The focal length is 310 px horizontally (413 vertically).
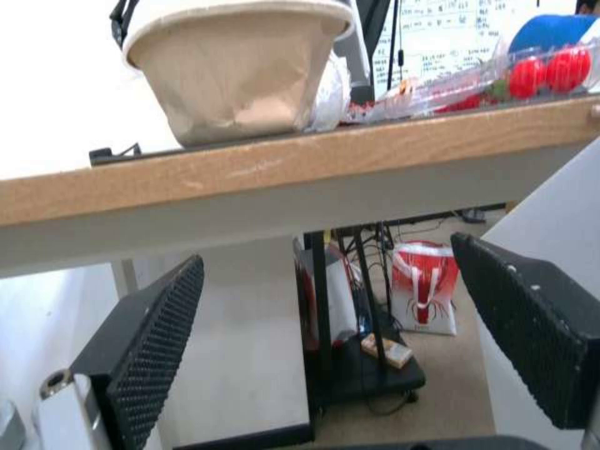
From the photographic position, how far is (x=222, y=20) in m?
0.189

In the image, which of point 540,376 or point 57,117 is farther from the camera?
point 57,117

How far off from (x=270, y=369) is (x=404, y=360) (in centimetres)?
49.9

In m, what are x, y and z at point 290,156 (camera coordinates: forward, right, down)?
(0.184, -0.007, -0.033)

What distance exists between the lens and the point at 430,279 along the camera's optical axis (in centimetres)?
133.7

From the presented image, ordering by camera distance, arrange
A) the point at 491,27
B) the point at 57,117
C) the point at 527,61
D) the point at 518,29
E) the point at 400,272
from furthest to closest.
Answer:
1. the point at 491,27
2. the point at 400,272
3. the point at 57,117
4. the point at 518,29
5. the point at 527,61

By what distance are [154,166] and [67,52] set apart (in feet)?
2.662

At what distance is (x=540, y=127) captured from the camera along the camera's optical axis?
18.8 centimetres

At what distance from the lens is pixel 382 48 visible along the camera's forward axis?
2472mm

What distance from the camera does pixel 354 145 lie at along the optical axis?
0.184 metres

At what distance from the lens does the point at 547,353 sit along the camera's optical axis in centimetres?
7.4

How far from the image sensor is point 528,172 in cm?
24.6

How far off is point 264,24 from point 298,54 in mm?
28

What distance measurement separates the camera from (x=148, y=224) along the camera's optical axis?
0.826 ft

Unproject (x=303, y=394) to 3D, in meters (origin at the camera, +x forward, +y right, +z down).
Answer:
(0.950, 0.002, 0.386)

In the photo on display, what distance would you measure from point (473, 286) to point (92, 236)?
27.9 centimetres

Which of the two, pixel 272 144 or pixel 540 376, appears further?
pixel 272 144

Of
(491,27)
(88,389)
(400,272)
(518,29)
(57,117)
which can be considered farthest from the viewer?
(491,27)

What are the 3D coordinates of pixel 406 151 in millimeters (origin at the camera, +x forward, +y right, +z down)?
(187, 64, -36)

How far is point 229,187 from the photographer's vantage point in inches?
7.30

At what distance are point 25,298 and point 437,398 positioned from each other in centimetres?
130.8

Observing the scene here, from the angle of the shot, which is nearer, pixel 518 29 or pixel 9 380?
pixel 518 29
